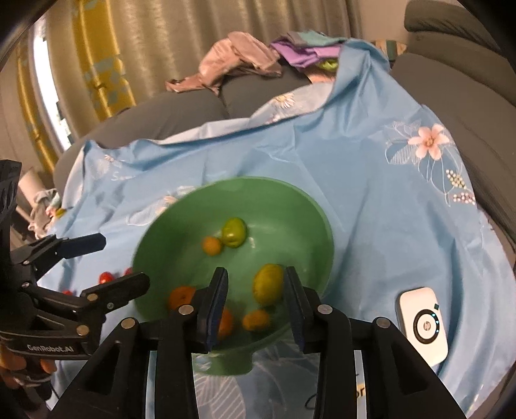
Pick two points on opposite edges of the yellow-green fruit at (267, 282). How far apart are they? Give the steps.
Actual span ≈ 4.6 cm
Endpoints: (266, 307), (269, 263)
Span in pixels = √((269 - 266)² + (307 - 263)²) = 44 px
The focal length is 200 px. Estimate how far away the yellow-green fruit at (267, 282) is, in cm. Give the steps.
Distance = focal length · actual span / span in pixels = 200 · 4.6 / 44 = 20.9 cm
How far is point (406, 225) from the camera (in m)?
0.25
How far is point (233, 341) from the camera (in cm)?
17.3
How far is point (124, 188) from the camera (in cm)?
47.6
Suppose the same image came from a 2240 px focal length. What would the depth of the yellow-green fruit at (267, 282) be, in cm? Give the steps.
Distance = focal length · actual span / span in pixels = 2240 · 4.6 / 44 = 234.2 cm
